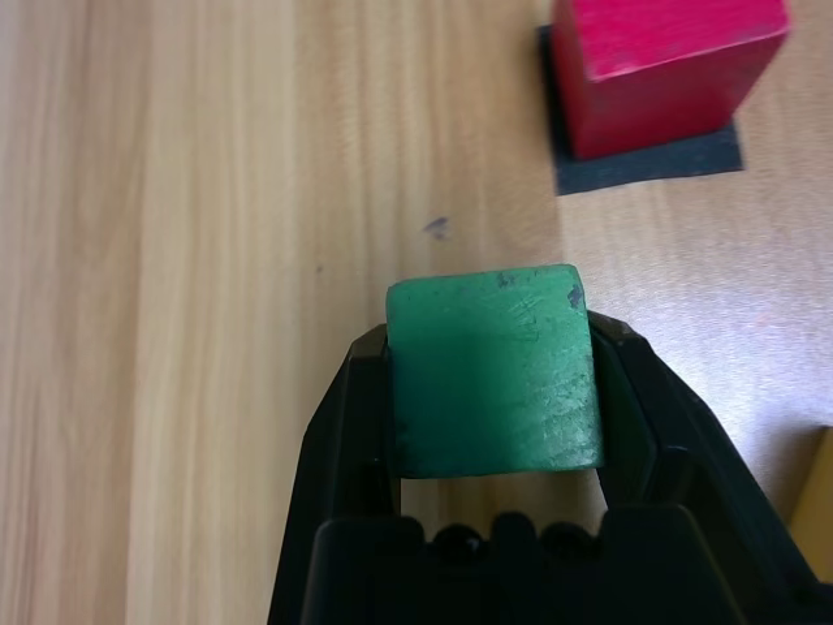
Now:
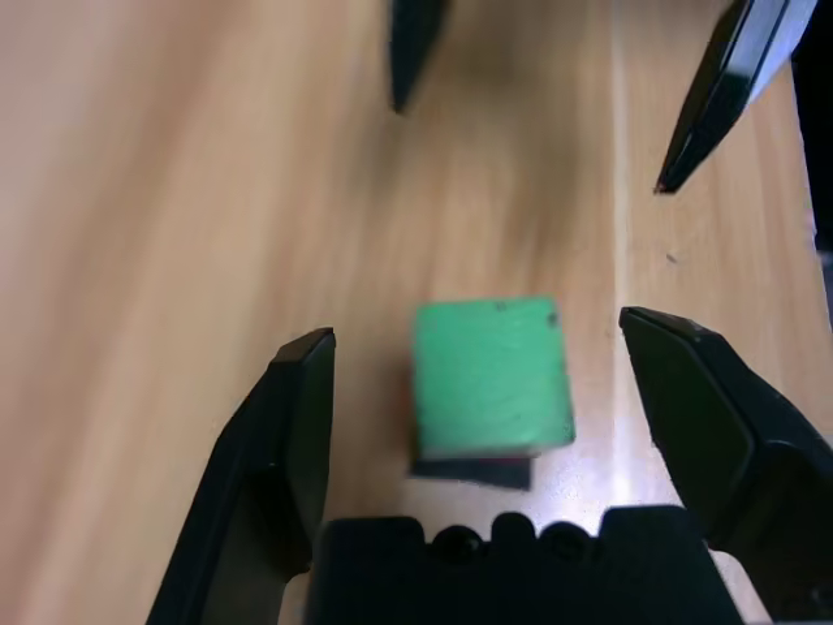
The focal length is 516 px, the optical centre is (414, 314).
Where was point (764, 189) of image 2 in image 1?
out of view
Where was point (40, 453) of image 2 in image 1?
[137, 280]
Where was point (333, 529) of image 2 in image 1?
on the gripper
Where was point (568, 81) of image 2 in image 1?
out of view
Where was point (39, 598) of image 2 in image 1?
[180, 425]
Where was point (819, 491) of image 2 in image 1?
on the gripper
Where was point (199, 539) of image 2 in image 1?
on the gripper
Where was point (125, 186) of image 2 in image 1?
out of view
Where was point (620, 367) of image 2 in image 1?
out of view
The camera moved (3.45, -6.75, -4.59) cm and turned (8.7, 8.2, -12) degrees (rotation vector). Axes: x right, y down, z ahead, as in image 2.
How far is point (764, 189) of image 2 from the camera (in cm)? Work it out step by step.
Same point in image 1: out of view, so can't triangulate
Depth by eye ≈ 24.2 cm
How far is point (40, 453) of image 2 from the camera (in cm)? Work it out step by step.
Same point in image 1: (137, 280)
Lens distortion: small
With the camera's turn undone = (137, 280) rotated by (-8.7, -8.2, 12) degrees = (43, 289)
Disparity in y = 289 − 453 = -164 px
Pixels from centre = 289 − 314 = -25 px
Depth = (focal length × move down − pixels from centre × move ahead) ÷ disparity = (516 × (-6.75) − (-25) × (-4.59)) ÷ (-164) = (-3483 − 114.75) ÷ (-164) = -3597.75 ÷ (-164) = 21.9 cm
